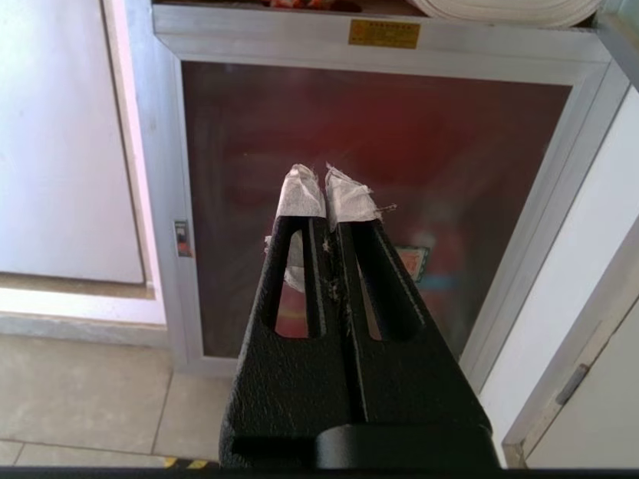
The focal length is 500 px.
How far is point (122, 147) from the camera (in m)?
1.067
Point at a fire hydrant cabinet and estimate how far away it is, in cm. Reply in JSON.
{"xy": [371, 31], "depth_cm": 67.4}
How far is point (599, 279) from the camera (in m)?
0.747
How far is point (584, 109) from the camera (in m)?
0.719
